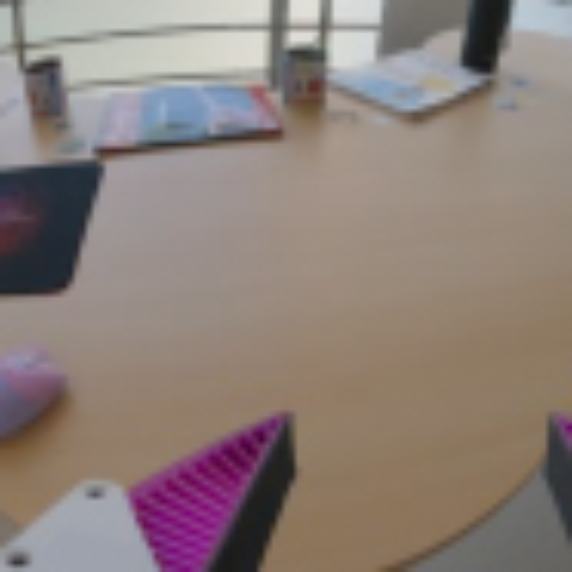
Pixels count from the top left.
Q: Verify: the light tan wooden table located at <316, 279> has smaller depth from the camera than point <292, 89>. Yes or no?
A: Yes.
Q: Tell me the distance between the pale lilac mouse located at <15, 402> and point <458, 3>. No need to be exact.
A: 182cm.
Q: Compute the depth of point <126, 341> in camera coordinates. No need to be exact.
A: 47cm.
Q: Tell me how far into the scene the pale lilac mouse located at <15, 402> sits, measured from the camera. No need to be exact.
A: 39cm.
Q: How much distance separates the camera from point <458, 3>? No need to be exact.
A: 162cm.
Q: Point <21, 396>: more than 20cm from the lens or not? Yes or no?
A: Yes.
